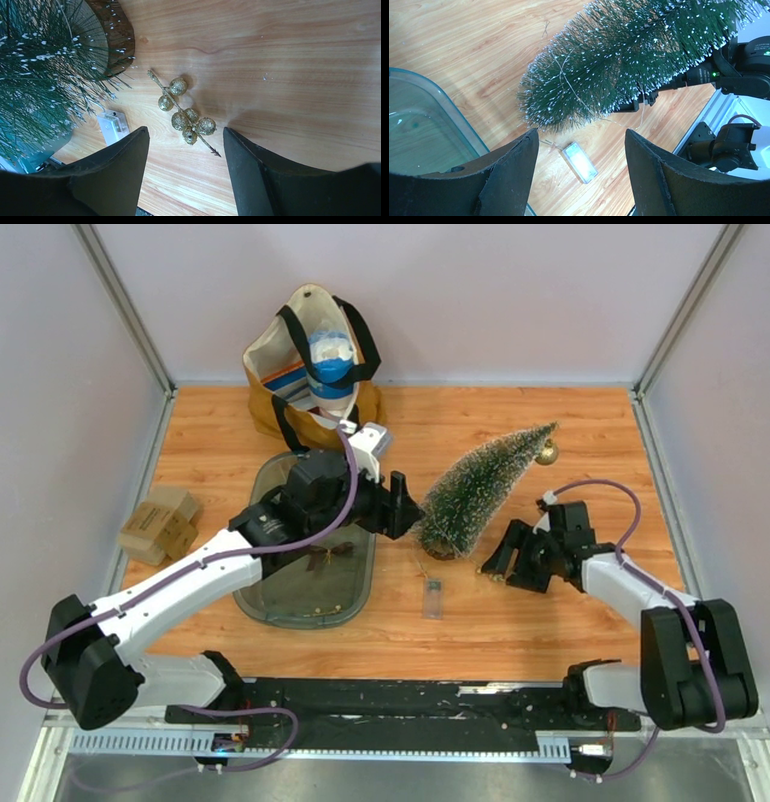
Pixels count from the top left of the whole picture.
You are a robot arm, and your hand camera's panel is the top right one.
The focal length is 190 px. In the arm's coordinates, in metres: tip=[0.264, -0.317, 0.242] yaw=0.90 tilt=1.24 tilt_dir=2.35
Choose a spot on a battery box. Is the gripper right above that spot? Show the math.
Battery box: at (579, 162)
Going straight down, the gripper lands at: (537, 157)
Error right in the picture ≈ 0.078 m
Error up in the picture ≈ -0.006 m
Picture right, in the arm's axes = (cos(yaw), sin(yaw)) = (cos(0.90), sin(0.90)) = (0.622, 0.783)
Picture up, in the arm's axes = (-sin(yaw), cos(yaw)) = (-0.783, 0.622)
Move = error right × picture right + error up × picture up = 0.078 × (0.622, 0.783) + (-0.006) × (-0.783, 0.622) = (0.053, 0.057) m
Target = tip + move = (0.264, -0.317) + (0.053, 0.057) = (0.317, -0.260) m
Length of the move = √(0.053² + 0.057²) = 0.078 m
Lined up (within 0.02 m)? 0.078 ≥ 0.02, so no
